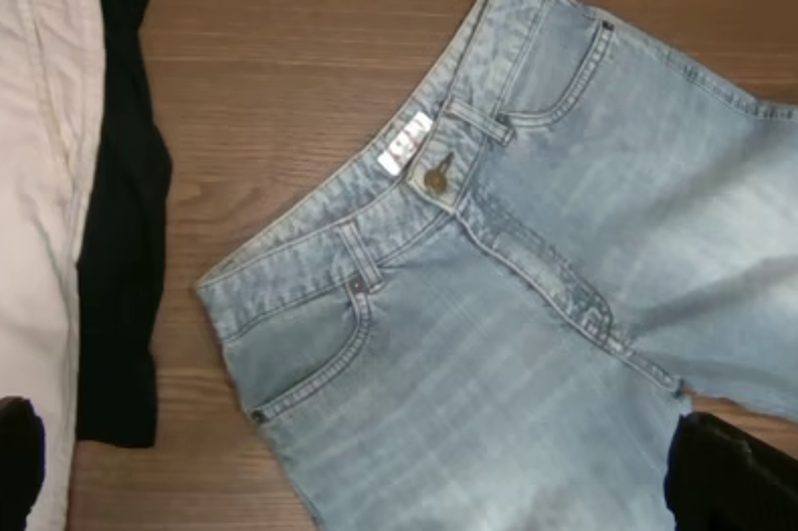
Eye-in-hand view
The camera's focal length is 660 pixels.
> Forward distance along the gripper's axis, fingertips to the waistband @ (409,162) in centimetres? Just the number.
36.8
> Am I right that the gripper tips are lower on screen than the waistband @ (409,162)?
yes
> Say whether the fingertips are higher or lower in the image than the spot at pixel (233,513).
higher
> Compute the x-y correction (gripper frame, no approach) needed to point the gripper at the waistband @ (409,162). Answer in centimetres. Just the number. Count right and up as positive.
(3.5, -10.9)
